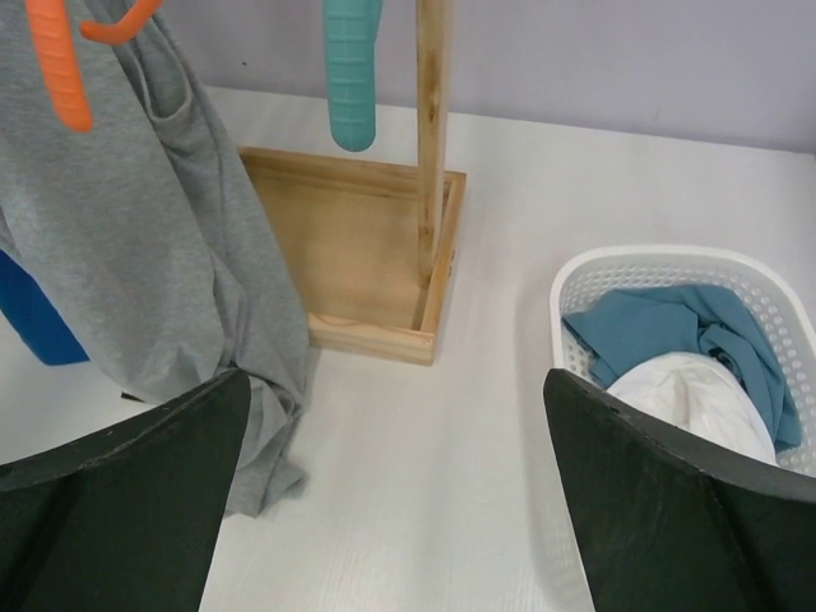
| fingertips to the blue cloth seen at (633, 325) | 44.3 cm |
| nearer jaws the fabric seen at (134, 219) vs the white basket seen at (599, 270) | the fabric |
